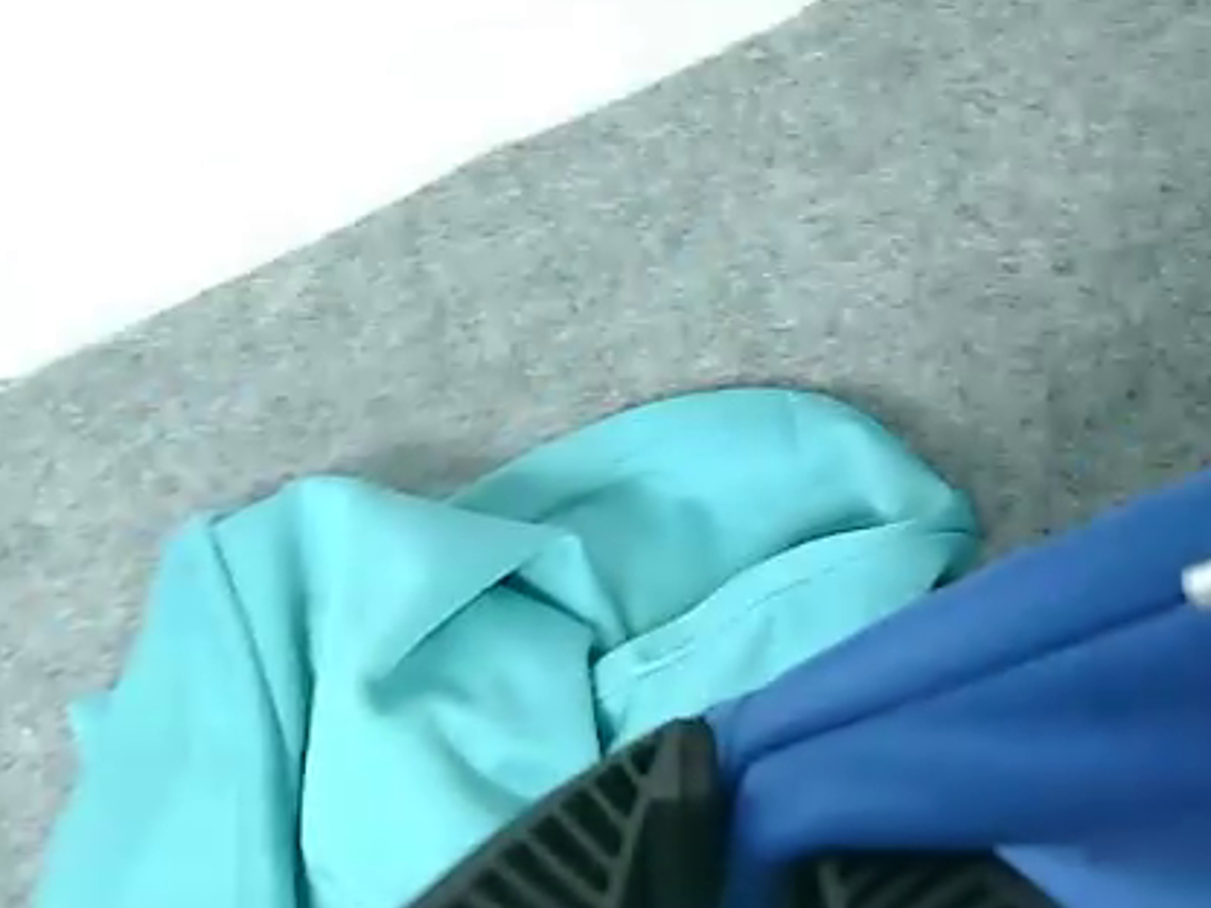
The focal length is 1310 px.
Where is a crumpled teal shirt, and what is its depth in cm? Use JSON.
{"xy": [458, 662], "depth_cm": 29.2}
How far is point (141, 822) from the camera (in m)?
0.329
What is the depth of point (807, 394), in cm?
33.1
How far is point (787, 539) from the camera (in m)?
0.320
